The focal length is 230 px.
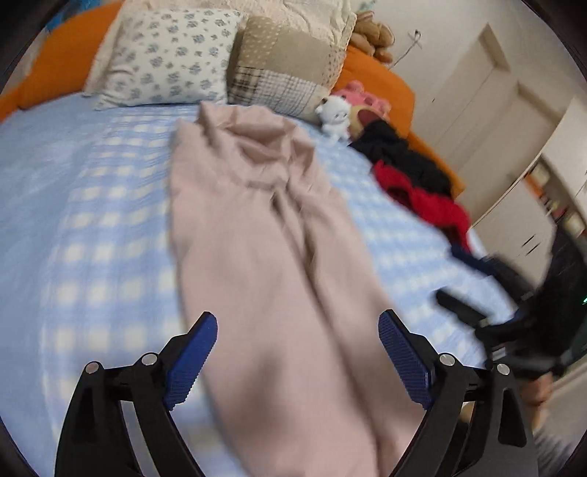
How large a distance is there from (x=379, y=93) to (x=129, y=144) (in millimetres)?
1058

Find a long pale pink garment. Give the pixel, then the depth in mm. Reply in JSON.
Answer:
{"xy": [264, 235], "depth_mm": 272}

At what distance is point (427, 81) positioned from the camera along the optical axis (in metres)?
1.089

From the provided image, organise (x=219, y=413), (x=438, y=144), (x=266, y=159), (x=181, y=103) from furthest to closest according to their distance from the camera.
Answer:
1. (x=438, y=144)
2. (x=181, y=103)
3. (x=266, y=159)
4. (x=219, y=413)

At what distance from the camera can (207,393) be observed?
0.176 metres

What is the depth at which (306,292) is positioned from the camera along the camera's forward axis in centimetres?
25.2

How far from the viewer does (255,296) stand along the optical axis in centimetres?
23.4

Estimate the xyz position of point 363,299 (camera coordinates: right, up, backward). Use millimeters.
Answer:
(87, -60, -275)

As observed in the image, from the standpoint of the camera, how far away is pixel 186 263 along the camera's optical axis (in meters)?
0.240

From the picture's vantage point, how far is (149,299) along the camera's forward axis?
0.208 metres

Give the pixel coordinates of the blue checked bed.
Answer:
(92, 239)

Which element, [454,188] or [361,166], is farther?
[454,188]

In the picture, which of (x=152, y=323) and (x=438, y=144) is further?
(x=438, y=144)

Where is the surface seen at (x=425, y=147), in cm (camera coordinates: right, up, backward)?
(71.6, 57.8, -99.1)

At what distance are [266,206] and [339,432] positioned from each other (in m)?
0.285

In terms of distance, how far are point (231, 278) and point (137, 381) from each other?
0.188m

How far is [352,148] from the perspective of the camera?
2.514 ft

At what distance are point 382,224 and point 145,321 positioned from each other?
47.2cm

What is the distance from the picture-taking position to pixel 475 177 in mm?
1806
